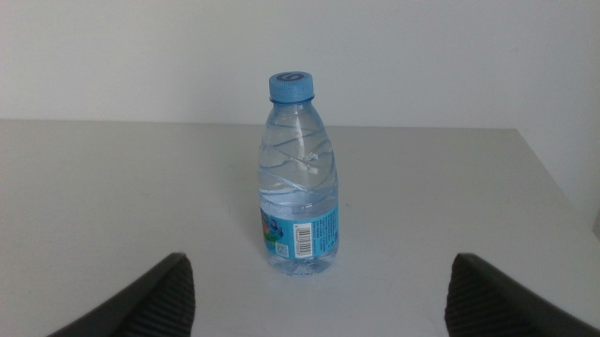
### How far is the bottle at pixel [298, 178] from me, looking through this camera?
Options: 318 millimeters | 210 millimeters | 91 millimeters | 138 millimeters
318 millimeters

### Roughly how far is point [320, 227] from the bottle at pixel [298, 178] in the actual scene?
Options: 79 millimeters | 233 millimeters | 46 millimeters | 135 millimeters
46 millimeters

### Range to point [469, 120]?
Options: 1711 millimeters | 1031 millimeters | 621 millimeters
621 millimeters

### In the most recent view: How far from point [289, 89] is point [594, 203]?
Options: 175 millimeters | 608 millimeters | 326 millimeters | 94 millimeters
608 millimeters

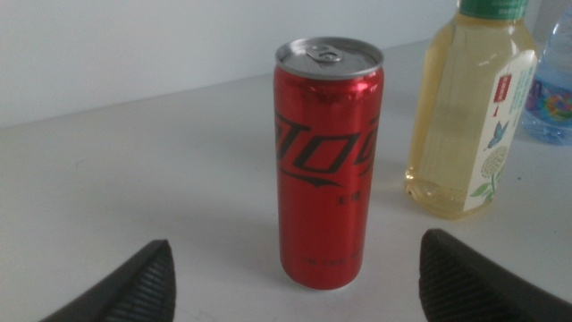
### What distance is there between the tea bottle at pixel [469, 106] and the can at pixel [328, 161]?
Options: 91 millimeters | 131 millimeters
131 millimeters

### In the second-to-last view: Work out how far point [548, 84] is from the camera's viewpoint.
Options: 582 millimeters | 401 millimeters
582 millimeters

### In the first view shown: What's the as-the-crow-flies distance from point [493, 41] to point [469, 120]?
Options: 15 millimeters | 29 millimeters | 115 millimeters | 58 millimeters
115 millimeters

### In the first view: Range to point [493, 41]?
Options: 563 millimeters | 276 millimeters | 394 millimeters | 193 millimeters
563 millimeters

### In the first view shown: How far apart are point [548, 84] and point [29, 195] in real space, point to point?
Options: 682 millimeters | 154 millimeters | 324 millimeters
682 millimeters

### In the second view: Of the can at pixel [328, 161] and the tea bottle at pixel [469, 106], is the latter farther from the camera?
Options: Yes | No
Yes

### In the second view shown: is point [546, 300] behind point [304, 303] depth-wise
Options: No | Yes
No

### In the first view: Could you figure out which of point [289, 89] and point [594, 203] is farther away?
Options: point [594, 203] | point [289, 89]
point [594, 203]

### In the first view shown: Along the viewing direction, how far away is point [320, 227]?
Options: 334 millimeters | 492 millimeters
334 millimeters

